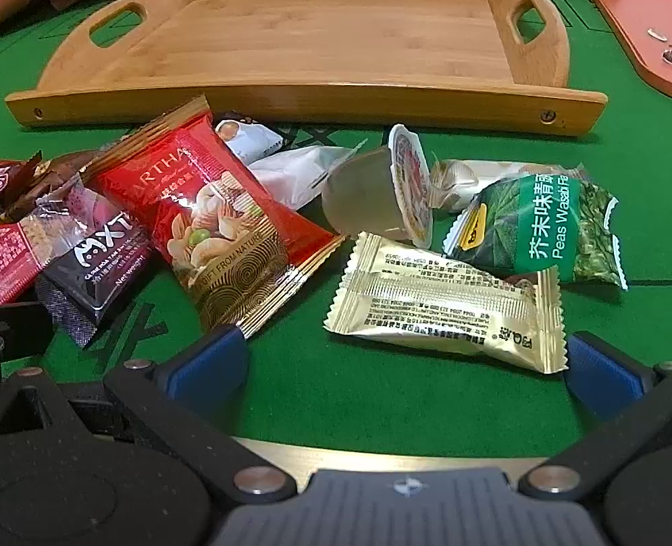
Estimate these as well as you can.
> So how far away from us is the empty bamboo tray at (320, 48) in this picture? Answer in a sentence.
The empty bamboo tray at (320, 48) is at a depth of 33 cm.
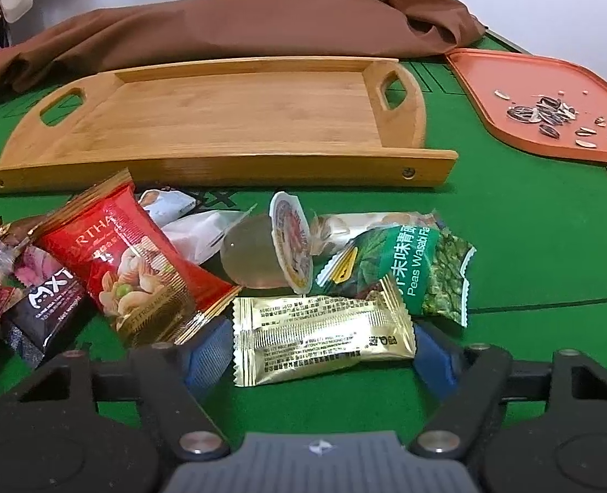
> So how far away from us is the surface at (73, 168) in this picture? Answer in a sentence.
The surface at (73, 168) is at a depth of 26 cm.
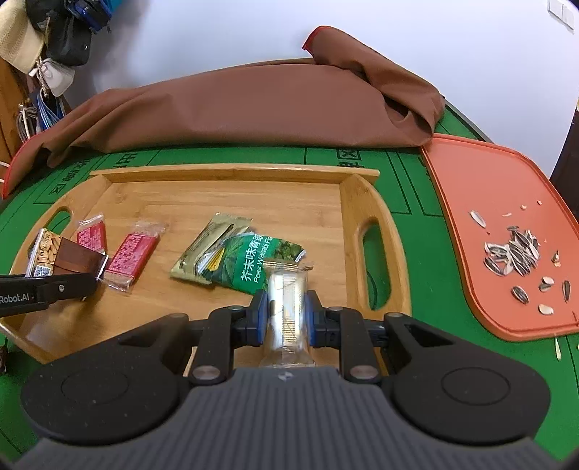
> So how far away from us is the gold packet at (210, 246) in this picture? Answer in a sentence.
The gold packet at (210, 246) is at a depth of 21 cm.
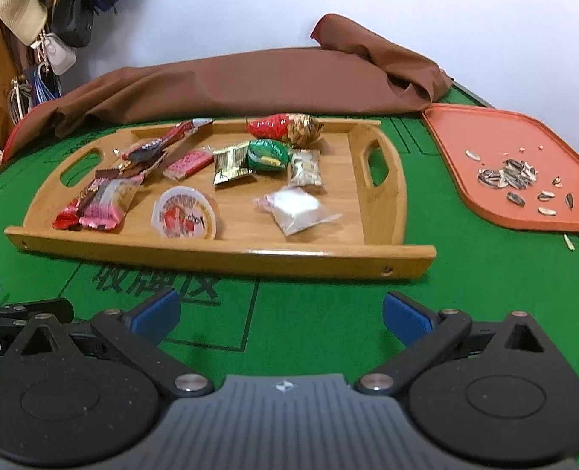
> So how far away from us is the gold packet at (229, 165) in this picture? Answer in a sentence.
The gold packet at (229, 165) is at a depth of 31 cm.
